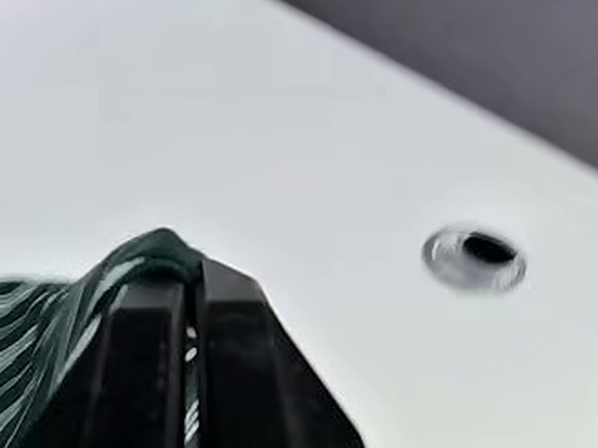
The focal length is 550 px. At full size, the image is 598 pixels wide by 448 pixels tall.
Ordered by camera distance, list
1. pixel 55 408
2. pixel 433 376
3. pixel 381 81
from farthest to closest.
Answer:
1. pixel 381 81
2. pixel 433 376
3. pixel 55 408

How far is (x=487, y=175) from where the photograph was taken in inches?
16.15

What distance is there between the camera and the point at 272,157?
0.423 meters

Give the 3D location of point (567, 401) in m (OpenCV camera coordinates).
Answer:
(0.127, 0.086, 0.294)

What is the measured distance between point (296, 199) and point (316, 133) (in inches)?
3.11

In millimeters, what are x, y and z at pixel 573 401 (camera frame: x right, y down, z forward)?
(130, 85, 294)

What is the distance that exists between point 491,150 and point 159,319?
1.295 feet

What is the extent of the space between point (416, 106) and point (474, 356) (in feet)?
0.762

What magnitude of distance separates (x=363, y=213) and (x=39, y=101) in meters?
0.316

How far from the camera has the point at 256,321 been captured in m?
0.077

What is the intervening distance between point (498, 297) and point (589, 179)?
129 millimetres

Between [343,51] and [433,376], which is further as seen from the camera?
[343,51]

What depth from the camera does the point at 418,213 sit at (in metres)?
0.383

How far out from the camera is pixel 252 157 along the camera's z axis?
42.2 centimetres

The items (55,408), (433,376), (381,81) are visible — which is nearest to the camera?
(55,408)

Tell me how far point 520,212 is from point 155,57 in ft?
1.176

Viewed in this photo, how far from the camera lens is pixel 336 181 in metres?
0.404

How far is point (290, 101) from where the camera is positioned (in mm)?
478

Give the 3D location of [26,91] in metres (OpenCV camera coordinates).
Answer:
(-0.257, -0.125, 0.489)

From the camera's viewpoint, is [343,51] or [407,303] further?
[343,51]

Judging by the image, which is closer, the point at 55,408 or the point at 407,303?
the point at 55,408

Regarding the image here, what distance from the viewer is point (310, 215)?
1.245 feet

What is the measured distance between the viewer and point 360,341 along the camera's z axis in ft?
1.026
